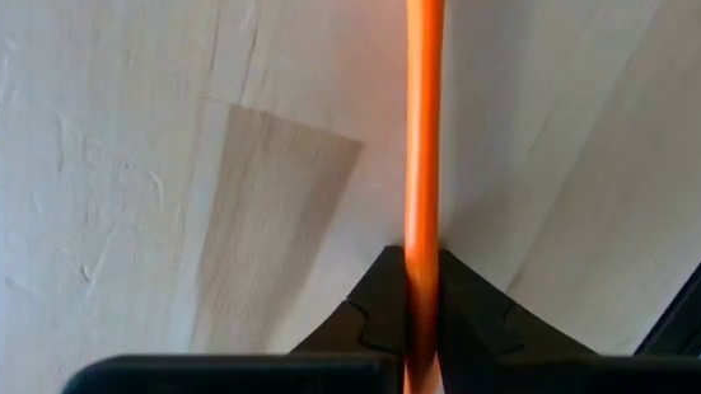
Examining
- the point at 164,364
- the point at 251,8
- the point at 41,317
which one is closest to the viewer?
the point at 164,364

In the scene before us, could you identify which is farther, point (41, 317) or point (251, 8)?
point (41, 317)

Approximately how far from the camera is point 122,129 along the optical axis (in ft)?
0.212

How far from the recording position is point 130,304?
0.261 ft

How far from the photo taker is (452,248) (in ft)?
0.279

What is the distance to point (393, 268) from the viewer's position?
7.8 cm

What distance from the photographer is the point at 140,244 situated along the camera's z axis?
73 mm

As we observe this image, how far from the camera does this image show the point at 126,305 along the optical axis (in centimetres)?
8.0

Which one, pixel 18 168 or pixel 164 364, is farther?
pixel 18 168

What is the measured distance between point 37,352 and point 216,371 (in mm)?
76

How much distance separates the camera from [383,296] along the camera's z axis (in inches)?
2.85

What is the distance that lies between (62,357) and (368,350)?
0.069 meters

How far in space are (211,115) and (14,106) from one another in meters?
0.029

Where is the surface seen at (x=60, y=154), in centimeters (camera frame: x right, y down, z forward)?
(-4.5, -0.7, 6.7)

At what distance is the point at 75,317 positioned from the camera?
0.082m

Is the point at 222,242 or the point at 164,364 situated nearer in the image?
the point at 164,364

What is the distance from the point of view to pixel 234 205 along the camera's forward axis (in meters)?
0.071

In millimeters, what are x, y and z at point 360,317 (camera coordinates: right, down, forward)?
(2, 19, 66)

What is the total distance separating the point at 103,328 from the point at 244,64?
0.059 m

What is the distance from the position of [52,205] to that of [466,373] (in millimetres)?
74

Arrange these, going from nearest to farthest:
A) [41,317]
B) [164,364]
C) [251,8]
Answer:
1. [164,364]
2. [251,8]
3. [41,317]

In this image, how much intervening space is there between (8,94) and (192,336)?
1.97 inches

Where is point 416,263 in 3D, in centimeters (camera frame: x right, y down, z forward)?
(1.2, 1.2, 7.7)
